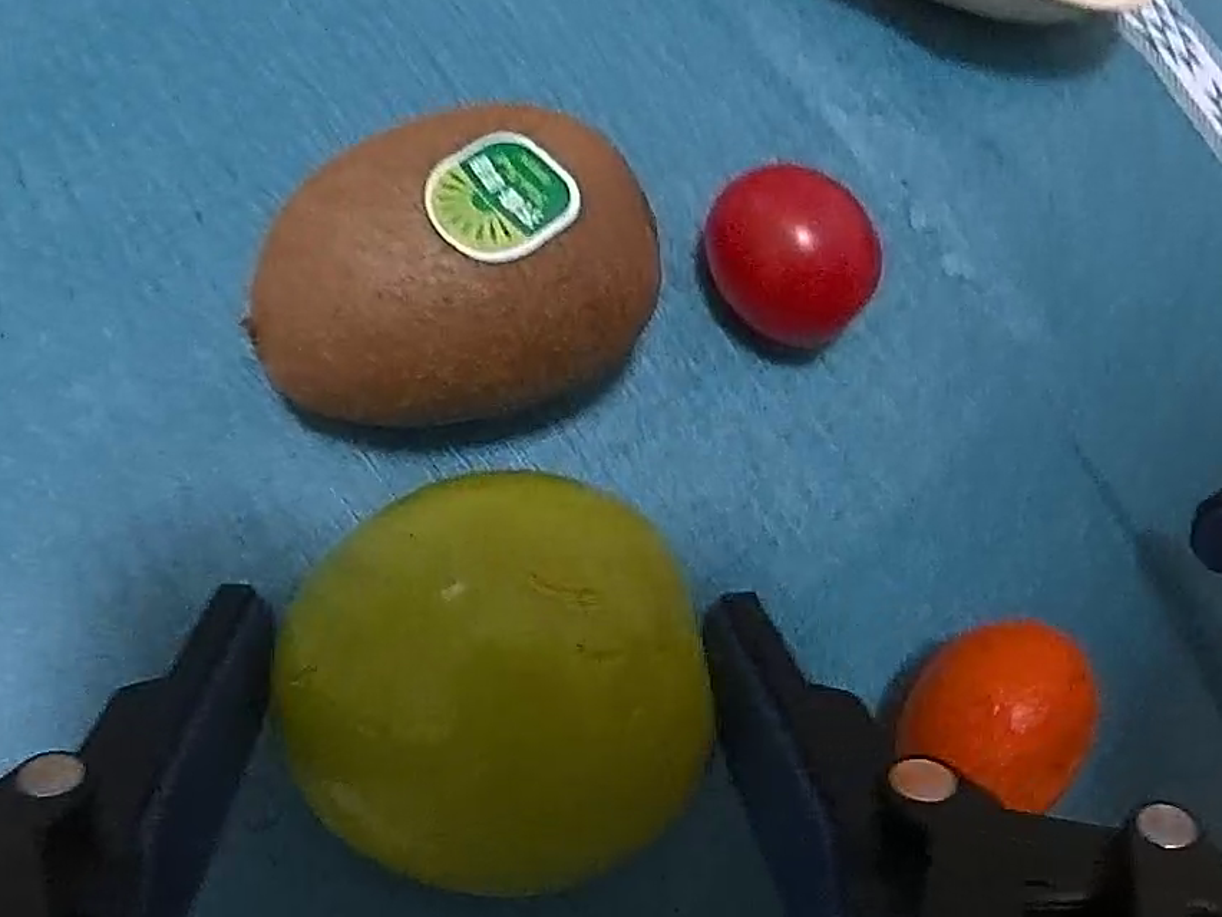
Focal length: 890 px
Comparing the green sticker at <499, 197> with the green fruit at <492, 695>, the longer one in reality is the green fruit.
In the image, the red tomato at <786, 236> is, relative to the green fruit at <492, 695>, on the right.
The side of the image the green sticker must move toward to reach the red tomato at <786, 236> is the right.
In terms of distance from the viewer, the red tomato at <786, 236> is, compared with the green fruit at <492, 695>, farther.
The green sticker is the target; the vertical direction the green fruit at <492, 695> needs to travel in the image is up.
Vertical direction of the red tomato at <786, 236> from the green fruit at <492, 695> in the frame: up
